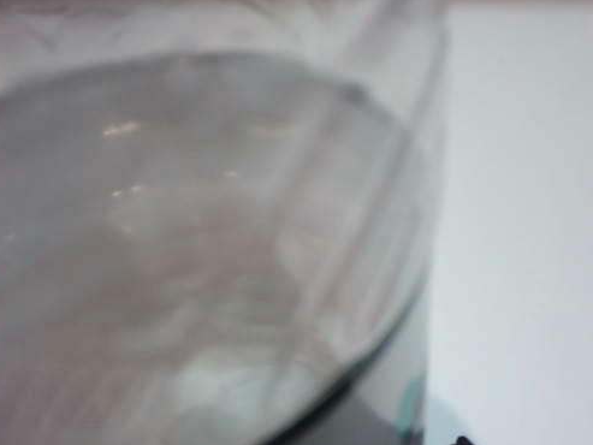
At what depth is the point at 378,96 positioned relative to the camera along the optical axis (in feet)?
1.077

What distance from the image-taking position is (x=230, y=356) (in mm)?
202

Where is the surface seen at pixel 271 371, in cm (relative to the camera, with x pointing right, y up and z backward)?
(-0.9, -5.4, -19.5)

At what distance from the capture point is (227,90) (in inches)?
13.53

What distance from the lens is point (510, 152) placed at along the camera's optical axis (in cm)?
26.2

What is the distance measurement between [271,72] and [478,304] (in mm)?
218

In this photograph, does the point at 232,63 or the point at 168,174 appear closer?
the point at 168,174

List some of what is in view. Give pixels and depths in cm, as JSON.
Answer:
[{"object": "bottle", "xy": [150, 257], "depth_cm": 24.7}]

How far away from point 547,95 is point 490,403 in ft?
0.622

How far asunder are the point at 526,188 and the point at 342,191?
0.083 meters

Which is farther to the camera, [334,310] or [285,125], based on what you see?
[285,125]

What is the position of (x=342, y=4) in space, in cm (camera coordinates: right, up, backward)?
(3.4, 16.1, -41.1)

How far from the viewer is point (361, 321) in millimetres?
211

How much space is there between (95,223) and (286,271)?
0.102 metres

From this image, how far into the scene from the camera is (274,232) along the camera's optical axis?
25.0cm

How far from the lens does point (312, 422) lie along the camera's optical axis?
6.95 inches

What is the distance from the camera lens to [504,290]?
20.2 cm

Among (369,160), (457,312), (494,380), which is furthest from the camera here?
(369,160)
